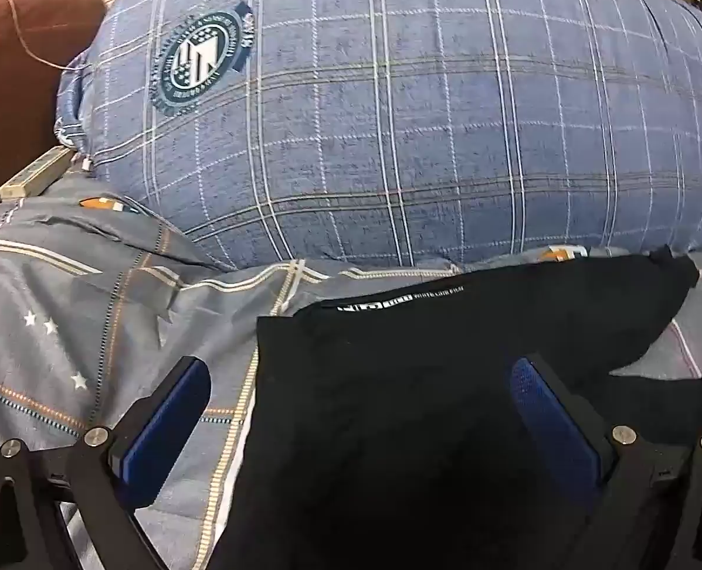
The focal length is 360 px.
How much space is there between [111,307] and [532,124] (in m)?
0.531

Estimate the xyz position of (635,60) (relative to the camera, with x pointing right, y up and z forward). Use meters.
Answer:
(0.424, 0.323, 0.330)

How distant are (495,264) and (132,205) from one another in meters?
0.483

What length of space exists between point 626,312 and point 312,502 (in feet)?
1.076

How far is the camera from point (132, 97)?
0.384m

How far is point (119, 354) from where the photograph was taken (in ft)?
1.006

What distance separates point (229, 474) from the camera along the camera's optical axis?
0.228 m

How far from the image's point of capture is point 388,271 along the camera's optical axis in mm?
438

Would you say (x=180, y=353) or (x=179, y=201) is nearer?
(x=180, y=353)

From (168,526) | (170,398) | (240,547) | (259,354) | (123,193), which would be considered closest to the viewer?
(170,398)

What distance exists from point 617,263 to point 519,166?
0.581 ft

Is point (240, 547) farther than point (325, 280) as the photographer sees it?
No

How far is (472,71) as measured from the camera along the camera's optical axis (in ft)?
1.194

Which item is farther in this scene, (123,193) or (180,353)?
(123,193)

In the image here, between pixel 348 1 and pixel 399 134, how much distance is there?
188mm

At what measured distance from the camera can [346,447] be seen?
0.734ft

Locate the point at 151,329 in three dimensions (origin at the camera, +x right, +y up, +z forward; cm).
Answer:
(-21.5, -5.2, 34.7)

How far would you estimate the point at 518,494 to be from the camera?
0.182m

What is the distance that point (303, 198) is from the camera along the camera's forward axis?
41.9 cm

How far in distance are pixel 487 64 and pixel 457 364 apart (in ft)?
1.161

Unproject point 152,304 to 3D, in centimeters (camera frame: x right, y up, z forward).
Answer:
(-22.1, -2.5, 36.1)

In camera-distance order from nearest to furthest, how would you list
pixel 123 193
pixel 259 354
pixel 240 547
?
pixel 240 547 < pixel 259 354 < pixel 123 193

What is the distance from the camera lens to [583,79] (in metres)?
0.353
